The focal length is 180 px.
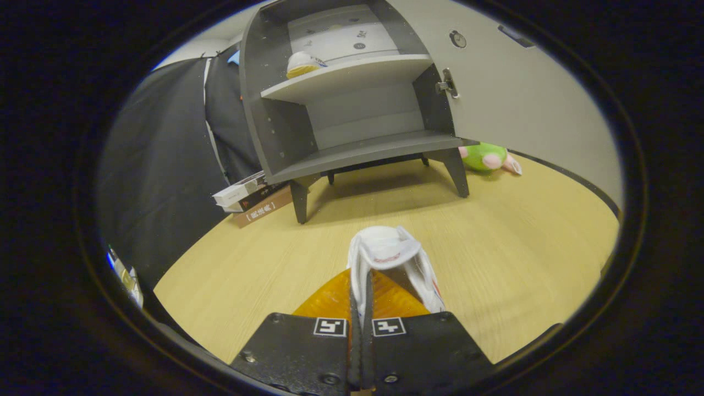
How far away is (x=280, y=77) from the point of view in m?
0.32

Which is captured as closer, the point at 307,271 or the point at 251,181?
the point at 307,271

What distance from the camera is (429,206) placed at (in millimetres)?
330

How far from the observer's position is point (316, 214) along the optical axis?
1.326 feet

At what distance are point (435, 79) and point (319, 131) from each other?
381mm

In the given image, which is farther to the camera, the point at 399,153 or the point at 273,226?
the point at 273,226

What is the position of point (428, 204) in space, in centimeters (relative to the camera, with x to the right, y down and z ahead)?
(14.4, 1.1, 33.7)

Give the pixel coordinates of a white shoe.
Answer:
(391, 258)

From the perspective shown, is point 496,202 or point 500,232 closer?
point 500,232

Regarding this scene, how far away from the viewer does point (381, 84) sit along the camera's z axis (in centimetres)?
38.8

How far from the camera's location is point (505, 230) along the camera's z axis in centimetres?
20.2

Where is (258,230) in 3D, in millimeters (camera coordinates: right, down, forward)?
(-247, 87, 387)

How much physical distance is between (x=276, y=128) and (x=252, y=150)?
0.56 meters

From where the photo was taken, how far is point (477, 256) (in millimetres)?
183

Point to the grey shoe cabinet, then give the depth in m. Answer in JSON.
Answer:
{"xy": [352, 110], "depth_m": 0.467}

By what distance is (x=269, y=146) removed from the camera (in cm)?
28.8

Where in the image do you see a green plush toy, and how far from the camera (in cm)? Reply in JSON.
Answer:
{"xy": [487, 157], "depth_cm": 33.6}

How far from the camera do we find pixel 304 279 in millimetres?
215

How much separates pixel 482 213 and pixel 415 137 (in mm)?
216

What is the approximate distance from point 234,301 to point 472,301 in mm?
317
